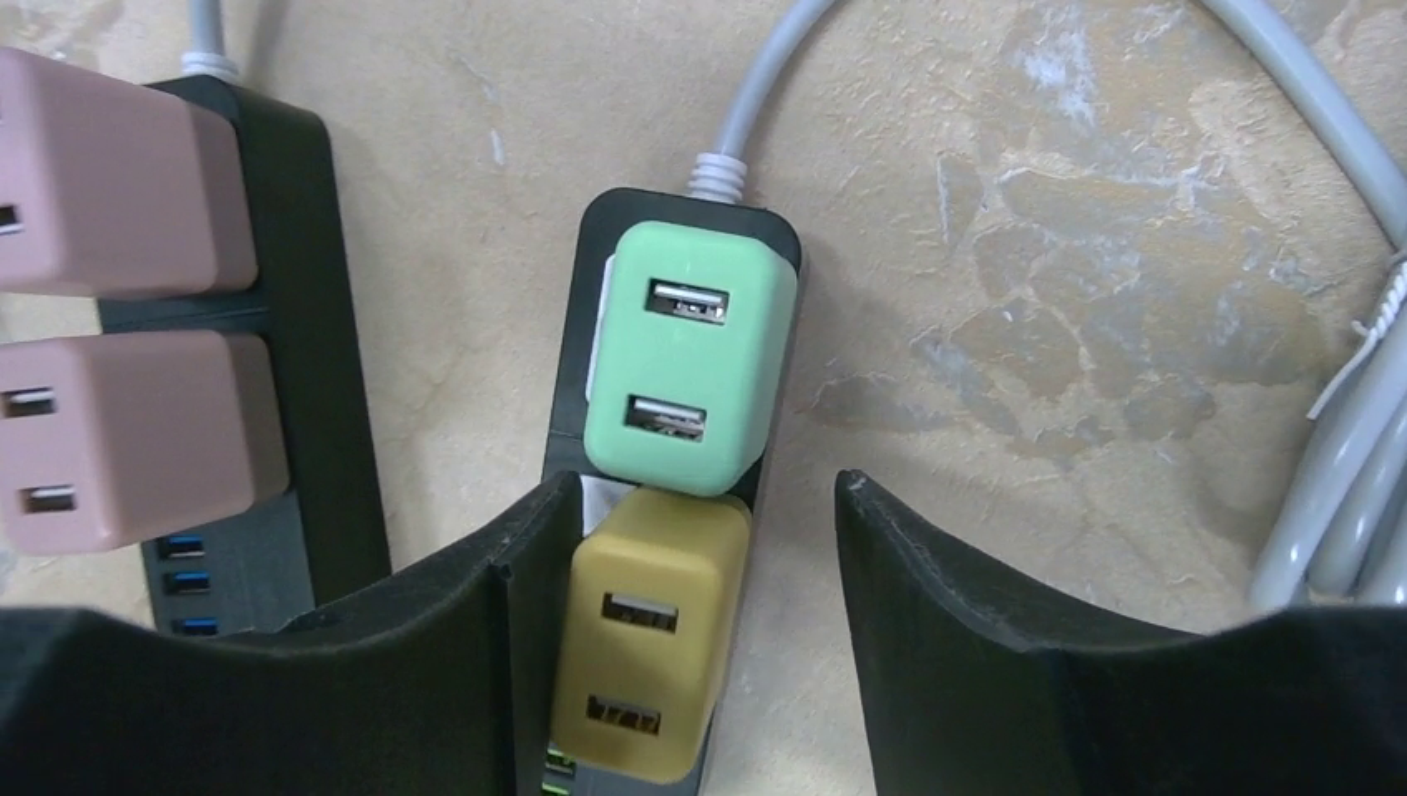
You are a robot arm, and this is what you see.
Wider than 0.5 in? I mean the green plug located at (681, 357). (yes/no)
Yes.
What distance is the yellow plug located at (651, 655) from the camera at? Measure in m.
0.113 m.
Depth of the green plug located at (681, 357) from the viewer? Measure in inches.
4.2 in.
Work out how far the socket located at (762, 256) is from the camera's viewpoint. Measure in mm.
106 mm.
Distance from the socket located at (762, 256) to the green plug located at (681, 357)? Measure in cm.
1.9 cm.
